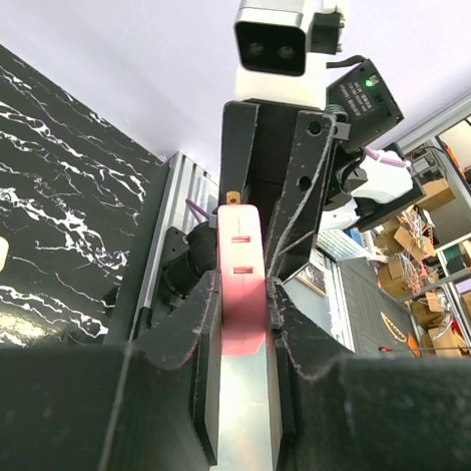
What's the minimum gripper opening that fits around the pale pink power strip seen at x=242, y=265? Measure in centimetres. 1.6
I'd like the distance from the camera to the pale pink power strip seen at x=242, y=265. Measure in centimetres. 14.4
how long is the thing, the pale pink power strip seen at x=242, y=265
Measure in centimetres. 5.8
